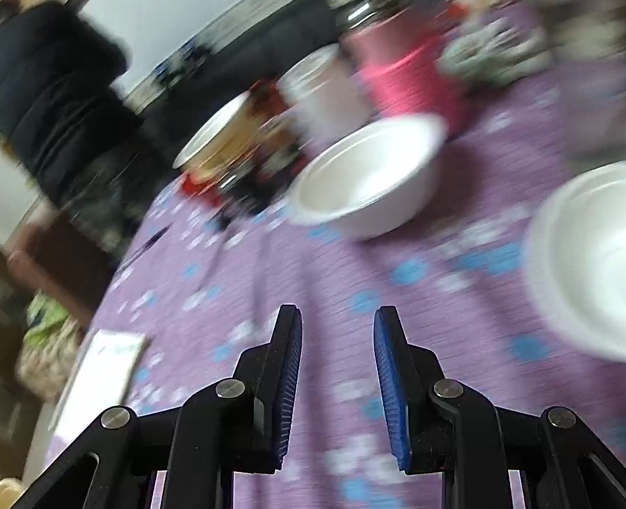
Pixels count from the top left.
Measured from the camera, the closer of the spot at pixel <502, 90> and the spot at pixel <618, 412> is the spot at pixel <618, 412>.
The distance from the camera to the spot at pixel <251, 304> comes out to 15.0 inches.
Along the camera's viewing axis, the spot at pixel <444, 199> is 12.5 inches out.
The actual distance between the spot at pixel <502, 90> and the spot at pixel <444, 199> is close to 6.5 inches.
The estimated depth of the spot at pixel <136, 96> from the camera is 66.8 inches.
Between the spot at pixel <242, 123> and the spot at pixel <463, 308>, the more distant from the lens is the spot at pixel <242, 123>.
